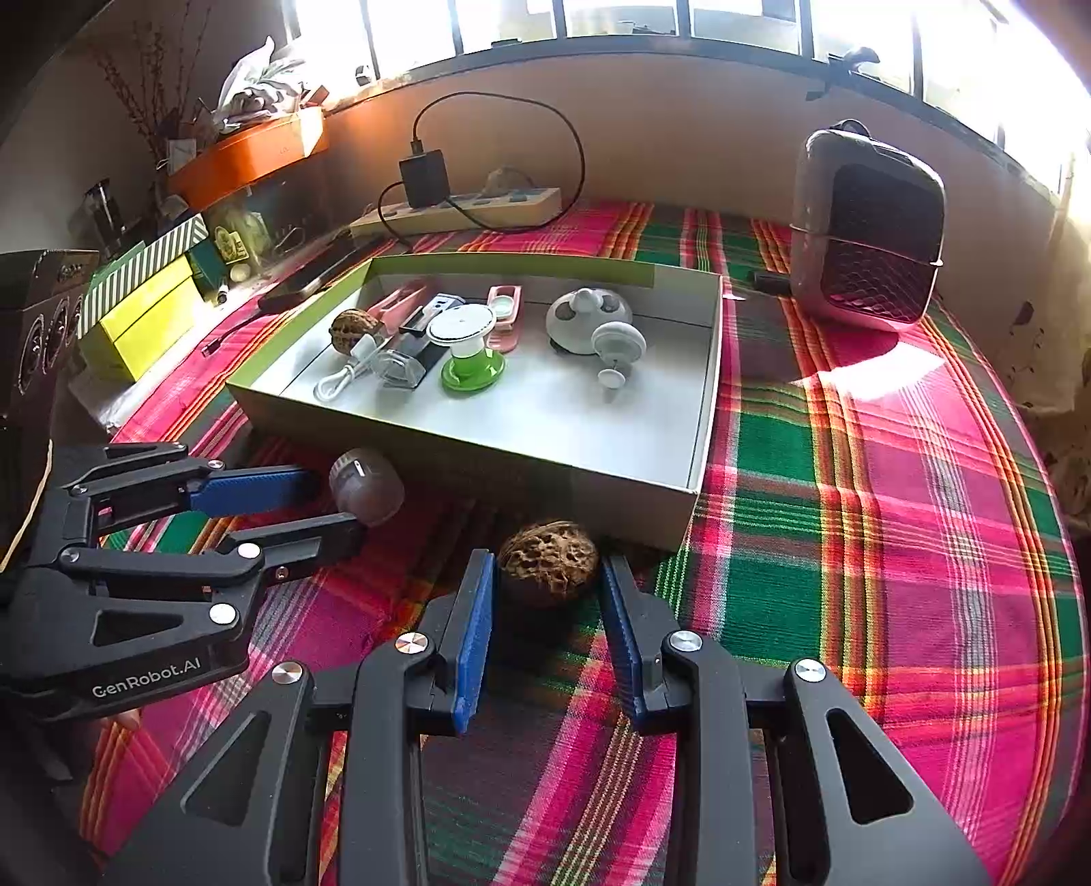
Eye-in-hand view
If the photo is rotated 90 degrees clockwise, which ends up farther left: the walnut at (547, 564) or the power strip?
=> the walnut
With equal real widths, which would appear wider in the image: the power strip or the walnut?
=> the walnut
